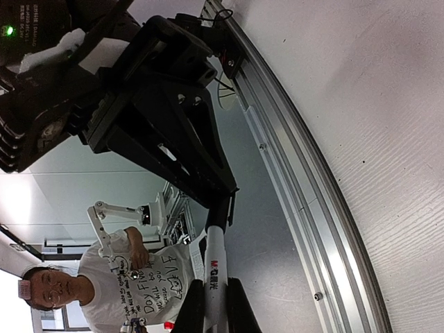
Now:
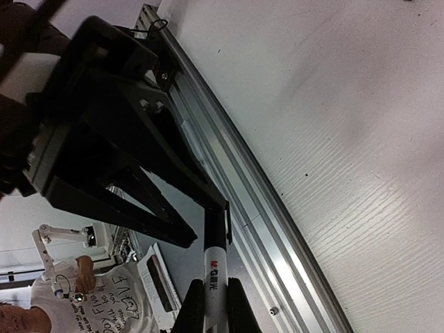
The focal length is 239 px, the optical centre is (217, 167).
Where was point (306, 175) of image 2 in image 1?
[364, 162]
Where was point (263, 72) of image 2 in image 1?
[326, 62]
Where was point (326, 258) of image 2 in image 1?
[375, 246]
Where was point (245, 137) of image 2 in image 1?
[307, 123]
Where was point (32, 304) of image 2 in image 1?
[79, 273]
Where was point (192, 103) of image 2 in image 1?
[258, 89]
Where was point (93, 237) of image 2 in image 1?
[148, 216]
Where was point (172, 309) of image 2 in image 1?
hidden
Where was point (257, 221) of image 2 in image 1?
[314, 205]
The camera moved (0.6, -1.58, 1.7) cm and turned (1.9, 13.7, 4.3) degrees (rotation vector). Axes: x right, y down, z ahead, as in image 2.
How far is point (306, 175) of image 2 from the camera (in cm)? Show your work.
Match in image 1: (364, 162)
Lens distortion: too large to triangulate
Depth by eye: about 24.5 cm
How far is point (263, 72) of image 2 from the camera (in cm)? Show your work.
Match in image 1: (326, 62)
Lens distortion: too large to triangulate
Depth by eye: about 28.0 cm
